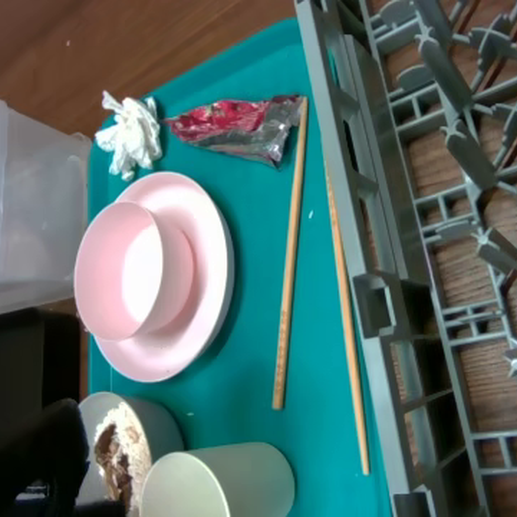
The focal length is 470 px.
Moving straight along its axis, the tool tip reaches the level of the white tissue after 37.7 cm.
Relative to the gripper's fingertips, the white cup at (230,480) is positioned 4.5 cm to the left, 16.4 cm down and 12.3 cm forward.
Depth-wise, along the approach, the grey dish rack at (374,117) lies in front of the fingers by 22.0 cm.
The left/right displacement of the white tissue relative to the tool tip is 17.1 cm to the left.
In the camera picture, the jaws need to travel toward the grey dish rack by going up.
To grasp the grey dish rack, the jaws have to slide right.
